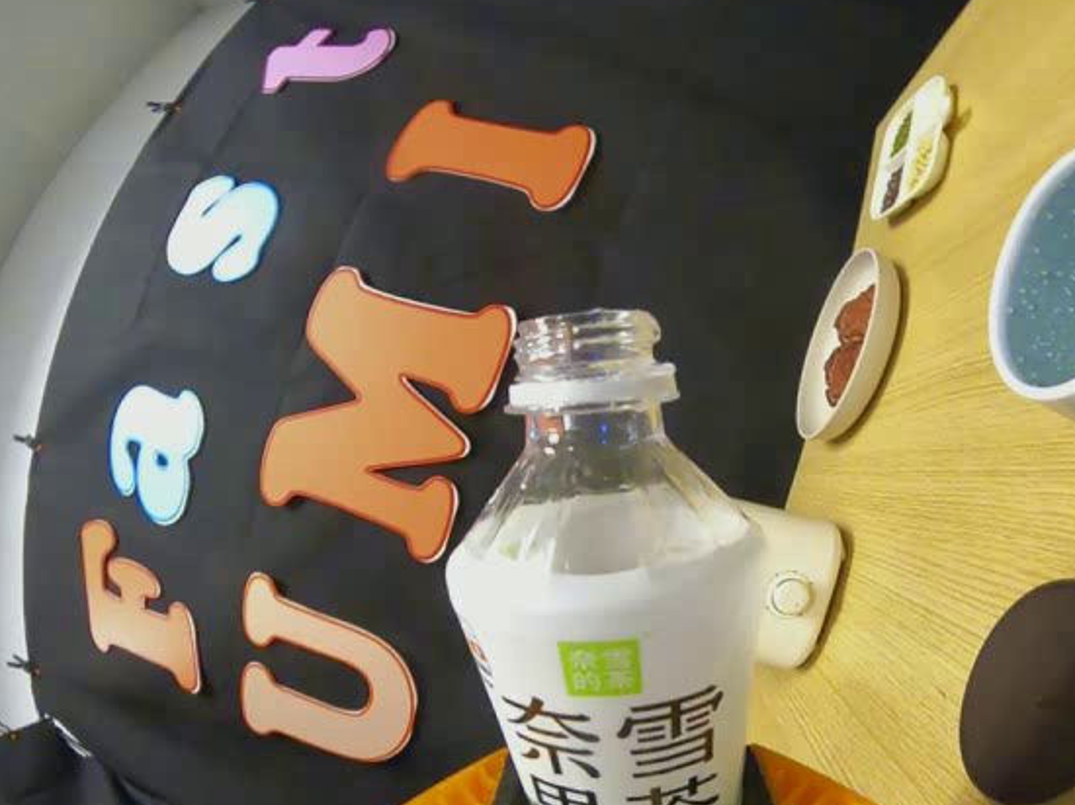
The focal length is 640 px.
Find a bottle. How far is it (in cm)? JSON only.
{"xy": [606, 553], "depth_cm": 9.7}
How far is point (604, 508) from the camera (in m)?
0.102
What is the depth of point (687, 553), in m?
0.099
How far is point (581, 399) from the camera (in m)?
0.104
